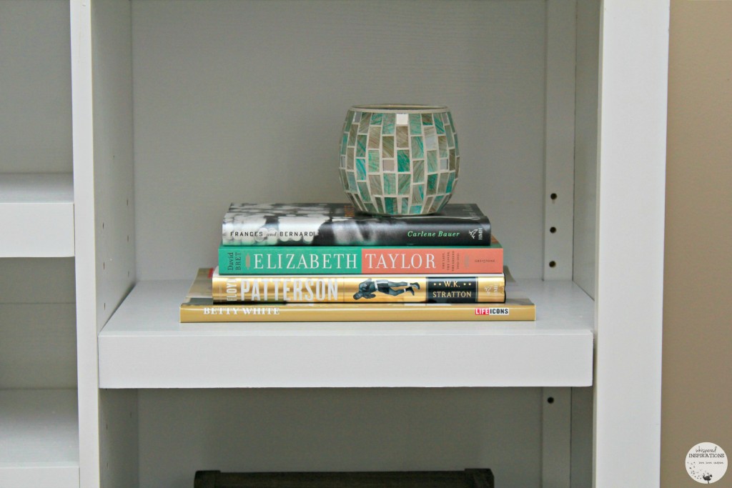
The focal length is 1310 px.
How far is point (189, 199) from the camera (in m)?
1.239
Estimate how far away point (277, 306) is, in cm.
105.8
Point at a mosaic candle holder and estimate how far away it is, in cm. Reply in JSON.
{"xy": [399, 158], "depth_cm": 107.3}
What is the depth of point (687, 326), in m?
1.018
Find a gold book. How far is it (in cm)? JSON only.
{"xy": [341, 312], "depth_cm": 105.6}
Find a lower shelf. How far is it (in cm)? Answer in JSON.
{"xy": [344, 349], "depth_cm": 102.2}
